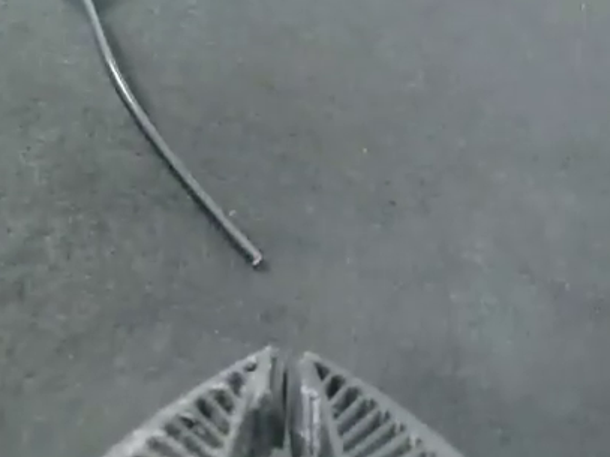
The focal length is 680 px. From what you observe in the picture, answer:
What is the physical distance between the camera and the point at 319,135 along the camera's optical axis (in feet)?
0.72

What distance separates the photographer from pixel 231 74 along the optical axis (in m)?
0.23

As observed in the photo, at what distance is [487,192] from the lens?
0.693 feet

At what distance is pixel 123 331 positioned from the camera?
18.4 centimetres

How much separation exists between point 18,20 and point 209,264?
4.45 inches

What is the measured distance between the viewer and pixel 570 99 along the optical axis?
9.09 inches

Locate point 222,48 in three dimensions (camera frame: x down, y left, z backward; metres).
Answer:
(-0.061, 0.028, -0.235)

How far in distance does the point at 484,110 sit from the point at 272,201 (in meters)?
0.08

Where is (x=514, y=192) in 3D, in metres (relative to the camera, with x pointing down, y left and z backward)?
(-0.011, -0.066, -0.212)

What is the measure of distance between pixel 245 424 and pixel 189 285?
0.09 m

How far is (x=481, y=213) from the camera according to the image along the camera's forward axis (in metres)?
0.21

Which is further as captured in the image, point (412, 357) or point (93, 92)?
point (93, 92)

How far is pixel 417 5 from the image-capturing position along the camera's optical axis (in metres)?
0.25

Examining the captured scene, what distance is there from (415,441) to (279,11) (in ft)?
0.60

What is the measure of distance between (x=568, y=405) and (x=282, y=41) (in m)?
0.15

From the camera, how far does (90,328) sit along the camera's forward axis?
18.4 centimetres

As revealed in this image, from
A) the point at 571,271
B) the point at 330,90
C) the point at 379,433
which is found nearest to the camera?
the point at 379,433

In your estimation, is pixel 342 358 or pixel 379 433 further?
pixel 342 358

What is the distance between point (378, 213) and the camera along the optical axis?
206 mm

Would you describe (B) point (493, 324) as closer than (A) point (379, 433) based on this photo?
No

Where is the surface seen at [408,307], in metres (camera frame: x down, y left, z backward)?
(0.023, -0.029, -0.191)

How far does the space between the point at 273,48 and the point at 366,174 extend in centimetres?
5.8

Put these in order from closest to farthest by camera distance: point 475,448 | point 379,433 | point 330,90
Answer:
point 379,433 → point 475,448 → point 330,90
